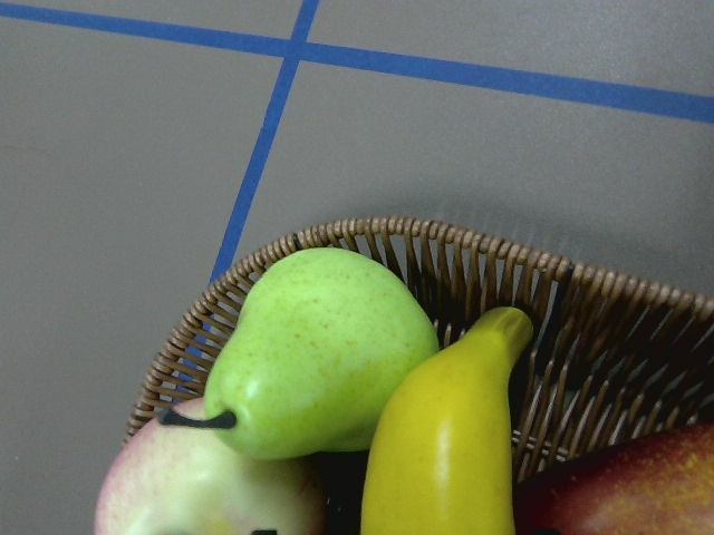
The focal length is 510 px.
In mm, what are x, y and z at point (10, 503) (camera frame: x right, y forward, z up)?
(-208, 307, -143)

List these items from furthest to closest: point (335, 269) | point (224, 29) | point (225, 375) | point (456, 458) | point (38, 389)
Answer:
point (38, 389), point (224, 29), point (335, 269), point (225, 375), point (456, 458)

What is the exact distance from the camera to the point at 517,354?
0.170 metres

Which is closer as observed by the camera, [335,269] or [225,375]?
[225,375]

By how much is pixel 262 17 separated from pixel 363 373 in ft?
0.707

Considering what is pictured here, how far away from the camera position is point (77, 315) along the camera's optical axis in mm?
304

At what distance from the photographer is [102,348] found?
29.4 cm

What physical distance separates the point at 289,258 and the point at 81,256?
0.617 feet

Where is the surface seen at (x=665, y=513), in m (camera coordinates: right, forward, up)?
(0.078, 0.130, -0.063)

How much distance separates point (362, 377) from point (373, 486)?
3.2cm

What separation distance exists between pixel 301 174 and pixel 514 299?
12.5 centimetres

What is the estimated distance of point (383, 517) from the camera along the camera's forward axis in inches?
4.96

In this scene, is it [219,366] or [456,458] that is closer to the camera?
[456,458]

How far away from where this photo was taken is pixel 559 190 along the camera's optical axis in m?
0.211

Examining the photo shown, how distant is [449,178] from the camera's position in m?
0.230

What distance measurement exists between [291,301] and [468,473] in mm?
72

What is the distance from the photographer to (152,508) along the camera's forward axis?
0.167 metres

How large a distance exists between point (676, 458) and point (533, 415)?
2.55 inches

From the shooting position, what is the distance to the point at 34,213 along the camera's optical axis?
1.081ft

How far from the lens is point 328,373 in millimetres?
151

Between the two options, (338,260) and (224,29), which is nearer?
(338,260)

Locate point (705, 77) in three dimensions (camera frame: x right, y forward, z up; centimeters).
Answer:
(13.4, 19.6, 7.2)

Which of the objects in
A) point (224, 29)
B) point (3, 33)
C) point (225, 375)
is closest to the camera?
point (225, 375)
